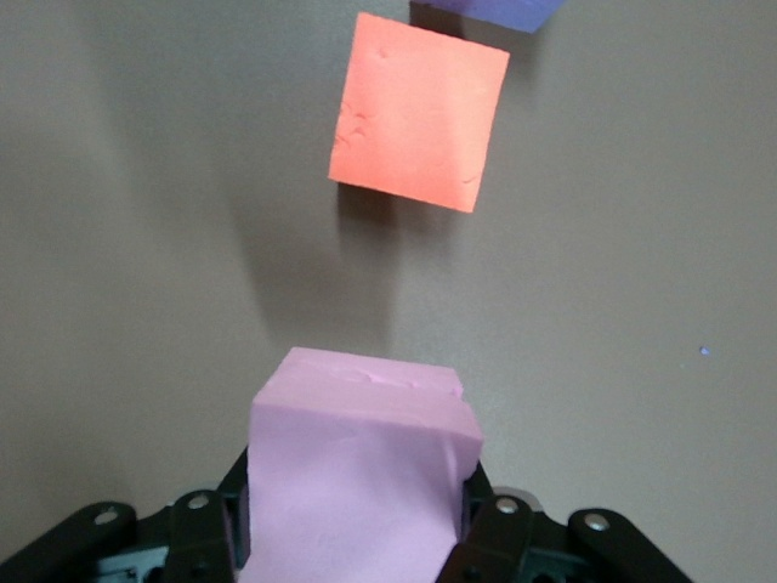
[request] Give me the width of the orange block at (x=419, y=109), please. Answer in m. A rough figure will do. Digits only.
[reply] 0.06
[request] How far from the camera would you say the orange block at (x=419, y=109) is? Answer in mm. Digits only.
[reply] 181
